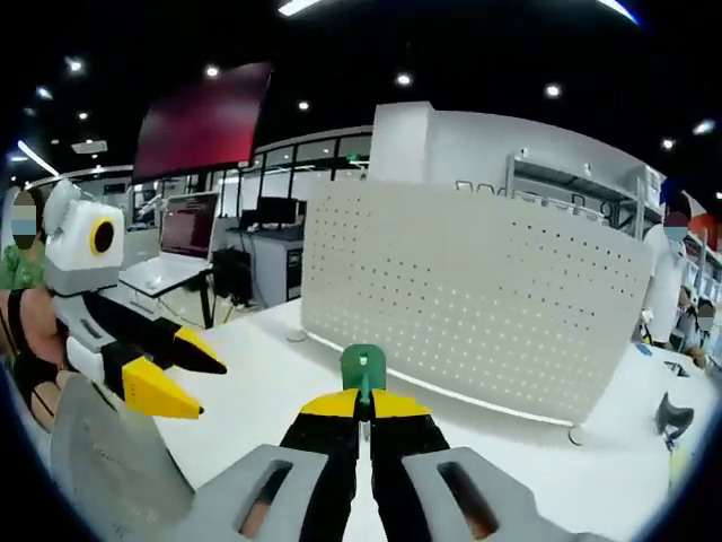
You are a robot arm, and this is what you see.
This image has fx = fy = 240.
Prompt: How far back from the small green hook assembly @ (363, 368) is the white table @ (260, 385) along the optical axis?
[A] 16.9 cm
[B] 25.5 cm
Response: B

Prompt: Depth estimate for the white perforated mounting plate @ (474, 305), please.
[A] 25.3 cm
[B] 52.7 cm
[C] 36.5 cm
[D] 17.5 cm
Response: C

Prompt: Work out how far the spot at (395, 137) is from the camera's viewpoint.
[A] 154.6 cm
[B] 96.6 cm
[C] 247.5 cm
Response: C

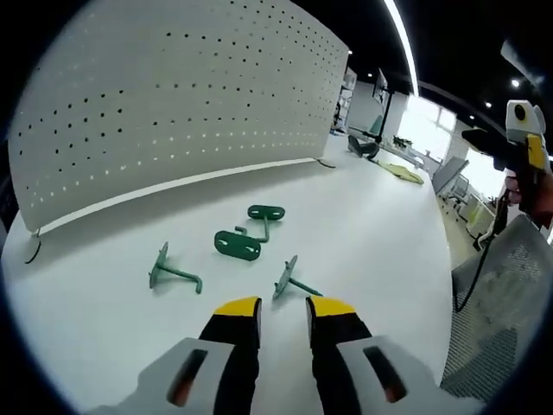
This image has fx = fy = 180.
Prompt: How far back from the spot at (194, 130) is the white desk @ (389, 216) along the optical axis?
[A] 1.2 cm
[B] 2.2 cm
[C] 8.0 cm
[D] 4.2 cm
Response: C

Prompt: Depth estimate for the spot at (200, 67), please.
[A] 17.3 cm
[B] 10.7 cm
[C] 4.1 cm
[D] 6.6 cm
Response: A

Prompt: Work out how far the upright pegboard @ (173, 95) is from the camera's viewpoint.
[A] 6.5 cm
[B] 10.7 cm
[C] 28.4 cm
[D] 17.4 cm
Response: D

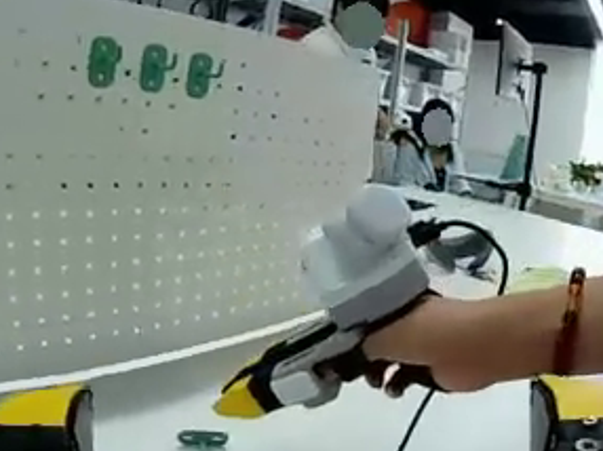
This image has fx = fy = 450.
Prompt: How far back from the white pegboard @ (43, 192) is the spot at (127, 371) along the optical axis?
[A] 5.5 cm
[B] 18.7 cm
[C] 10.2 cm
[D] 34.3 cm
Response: C

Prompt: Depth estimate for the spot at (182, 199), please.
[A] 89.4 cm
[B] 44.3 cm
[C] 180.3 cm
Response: B

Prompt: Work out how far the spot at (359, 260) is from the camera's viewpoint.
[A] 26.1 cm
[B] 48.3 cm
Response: A

